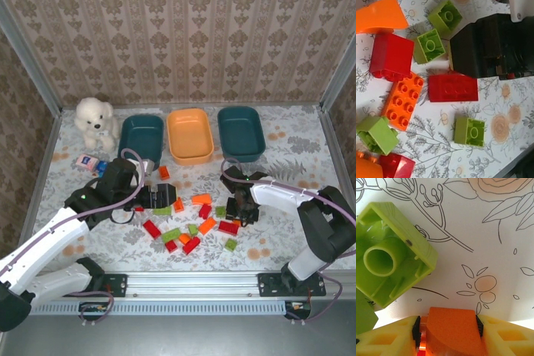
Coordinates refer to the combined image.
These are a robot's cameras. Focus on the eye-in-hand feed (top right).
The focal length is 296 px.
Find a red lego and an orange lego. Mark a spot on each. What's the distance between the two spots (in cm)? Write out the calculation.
Red lego: pixel (392, 56), depth: about 29.6 cm
Orange lego: pixel (404, 101), depth: about 32.0 cm
Difference across the image: about 5.0 cm
Depth difference = 32.0 - 29.6 = 2.4 cm
Distance = sqrt(difference across the image^2 + depth difference^2) = sqrt(5.0^2 + 2.4^2) = 5.5 cm
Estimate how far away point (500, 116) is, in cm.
42.2
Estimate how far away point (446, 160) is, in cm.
35.3
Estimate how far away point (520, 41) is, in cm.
29.0
